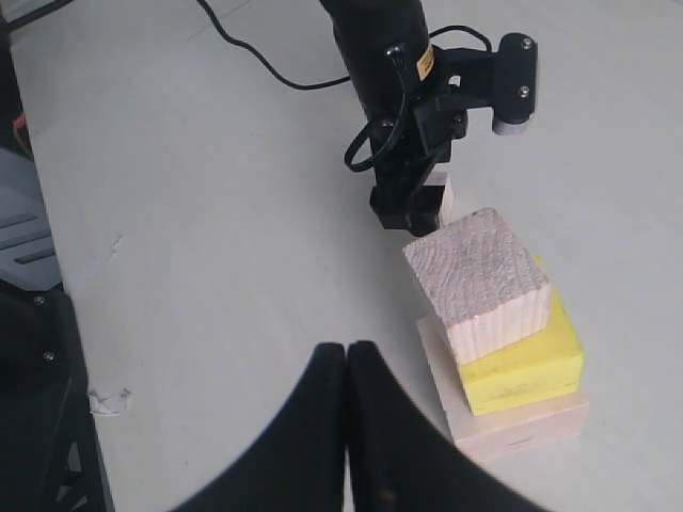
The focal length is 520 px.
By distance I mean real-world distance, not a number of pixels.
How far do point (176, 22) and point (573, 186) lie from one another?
63.6 cm

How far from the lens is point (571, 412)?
0.30 metres

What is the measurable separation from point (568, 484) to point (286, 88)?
0.51m

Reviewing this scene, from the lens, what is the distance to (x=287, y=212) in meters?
0.54

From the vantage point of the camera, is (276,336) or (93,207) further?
(93,207)

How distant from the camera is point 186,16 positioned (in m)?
0.81

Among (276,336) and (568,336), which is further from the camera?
(276,336)

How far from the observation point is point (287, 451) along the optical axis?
0.07 m

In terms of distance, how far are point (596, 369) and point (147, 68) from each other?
687mm

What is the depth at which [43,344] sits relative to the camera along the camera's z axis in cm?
49.1

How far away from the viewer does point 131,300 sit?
0.54m

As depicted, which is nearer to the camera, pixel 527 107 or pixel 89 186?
pixel 527 107

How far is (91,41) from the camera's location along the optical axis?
85.8 cm

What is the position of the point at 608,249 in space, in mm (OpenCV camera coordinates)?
(215, 11, 424)

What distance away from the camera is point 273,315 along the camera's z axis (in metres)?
0.48

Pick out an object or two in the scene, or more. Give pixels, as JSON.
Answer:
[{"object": "black cable", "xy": [279, 76]}]

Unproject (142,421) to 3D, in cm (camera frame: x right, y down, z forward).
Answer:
(-17.2, 16.2, 46.2)

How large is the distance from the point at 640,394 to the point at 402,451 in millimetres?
358
